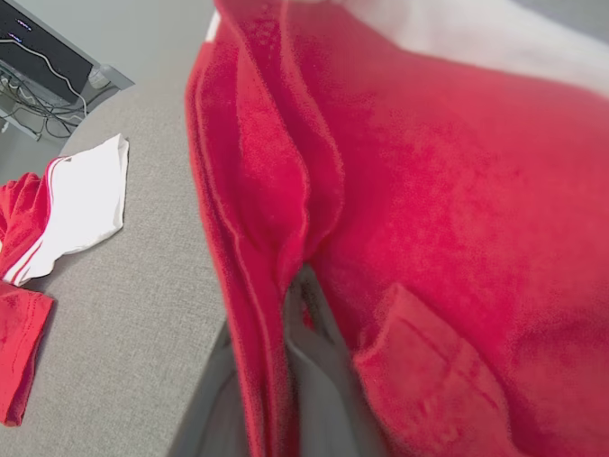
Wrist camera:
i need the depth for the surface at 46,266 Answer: It's 364 millimeters away.
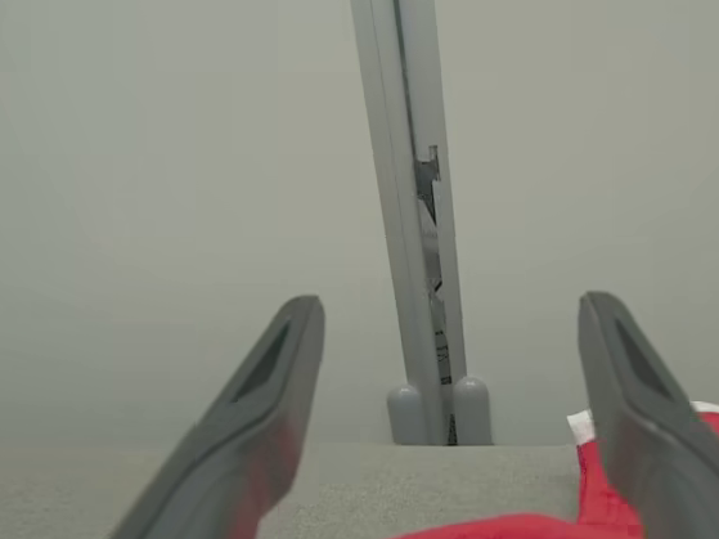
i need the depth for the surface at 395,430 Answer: It's 721 millimeters away.
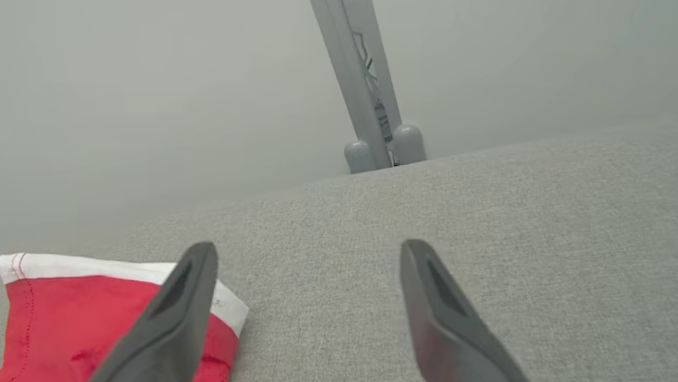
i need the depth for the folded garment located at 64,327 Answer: It's 238 millimeters away.
